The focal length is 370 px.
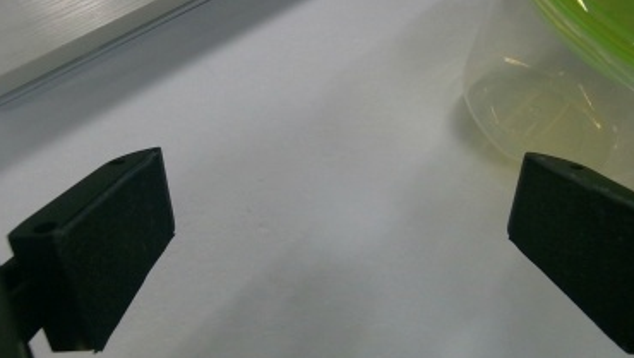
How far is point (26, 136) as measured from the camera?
0.175 meters

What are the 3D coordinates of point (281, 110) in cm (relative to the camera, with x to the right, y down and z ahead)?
(-1.7, -3.3, 18.1)

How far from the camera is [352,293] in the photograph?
5.23 inches

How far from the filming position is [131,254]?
0.248 ft

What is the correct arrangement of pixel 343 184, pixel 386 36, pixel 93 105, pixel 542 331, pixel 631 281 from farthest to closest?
pixel 386 36, pixel 93 105, pixel 343 184, pixel 542 331, pixel 631 281

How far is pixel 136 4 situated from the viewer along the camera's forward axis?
0.675 feet

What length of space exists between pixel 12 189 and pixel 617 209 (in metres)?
0.207

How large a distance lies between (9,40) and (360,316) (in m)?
0.222

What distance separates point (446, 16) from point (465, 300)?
0.169 metres

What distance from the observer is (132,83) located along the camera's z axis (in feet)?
0.632

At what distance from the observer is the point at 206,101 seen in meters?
0.185

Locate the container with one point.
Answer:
[588,64]

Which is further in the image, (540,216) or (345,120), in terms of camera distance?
(345,120)

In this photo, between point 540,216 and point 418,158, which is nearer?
point 540,216

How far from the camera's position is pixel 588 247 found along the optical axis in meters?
0.072

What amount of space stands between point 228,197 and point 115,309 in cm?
8.7

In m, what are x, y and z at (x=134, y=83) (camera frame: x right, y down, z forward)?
(-0.095, -0.050, 0.193)

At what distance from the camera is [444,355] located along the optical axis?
122mm
